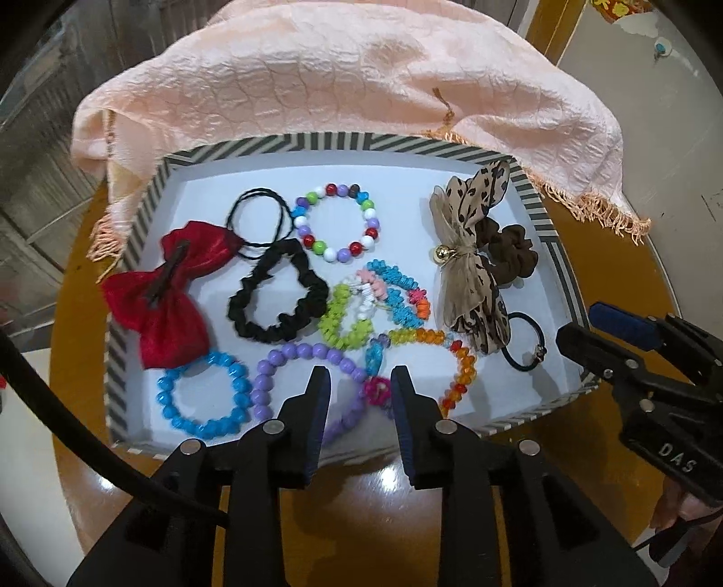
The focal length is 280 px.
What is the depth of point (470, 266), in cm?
17.9
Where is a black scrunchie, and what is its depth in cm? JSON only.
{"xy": [312, 306], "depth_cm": 16.4}
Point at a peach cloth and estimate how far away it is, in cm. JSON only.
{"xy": [520, 98], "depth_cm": 20.2}
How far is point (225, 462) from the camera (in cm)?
6.5
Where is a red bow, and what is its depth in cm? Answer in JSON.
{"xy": [171, 327], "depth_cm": 13.4}
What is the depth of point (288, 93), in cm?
19.6
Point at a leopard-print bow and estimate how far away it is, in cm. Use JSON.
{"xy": [473, 308], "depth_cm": 16.8}
